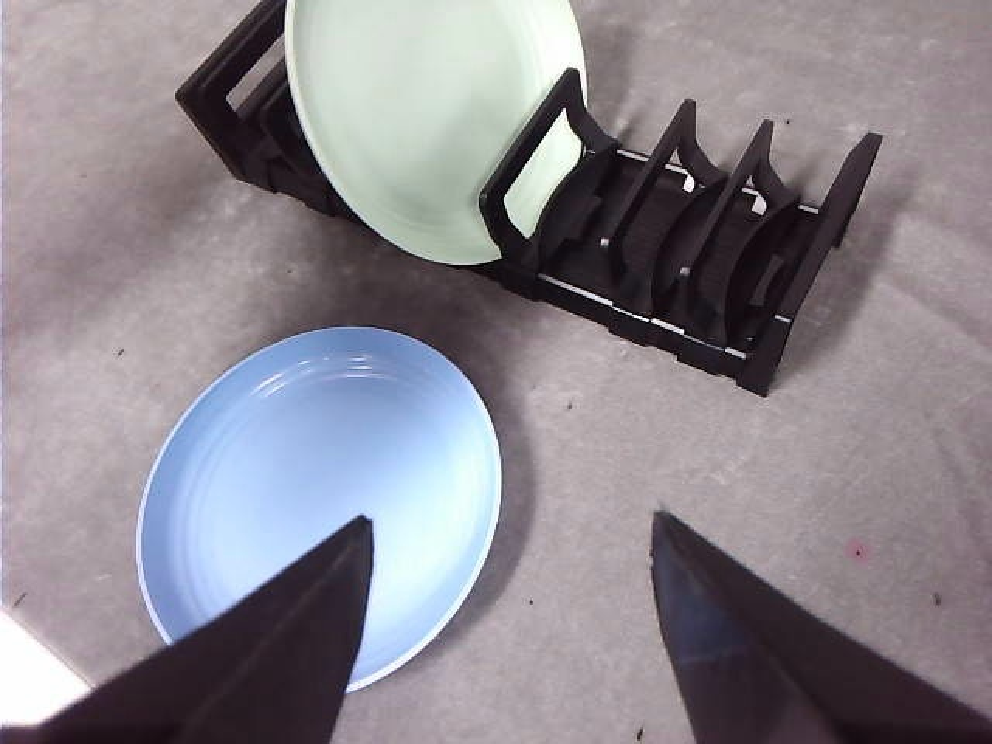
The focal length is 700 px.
If the photo were mistakenly rotated 180 degrees and then flipped top-to-bottom, which side of centre would the black rack at pixel <690, 256> be on, left or right?
Left
Counting pixel columns from the left edge, does the black rack at pixel <690, 256> come after the middle column?
Yes
